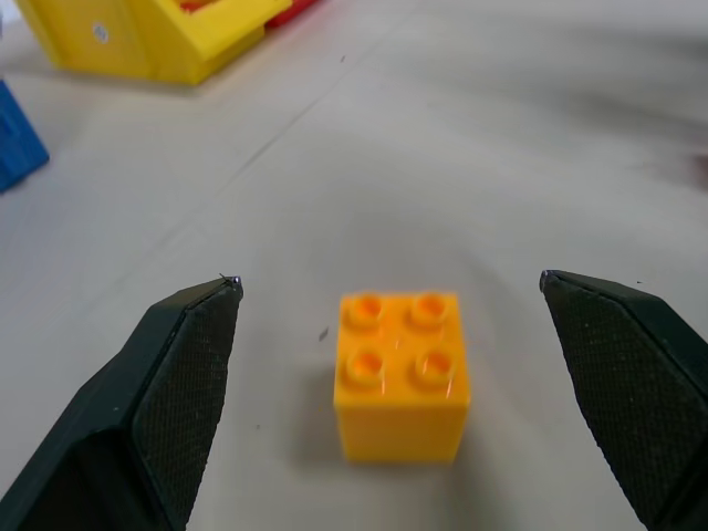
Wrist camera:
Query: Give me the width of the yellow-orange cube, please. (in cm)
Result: ~3.1cm
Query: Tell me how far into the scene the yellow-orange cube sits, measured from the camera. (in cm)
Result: ~10.2cm
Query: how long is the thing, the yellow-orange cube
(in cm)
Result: ~4.6cm
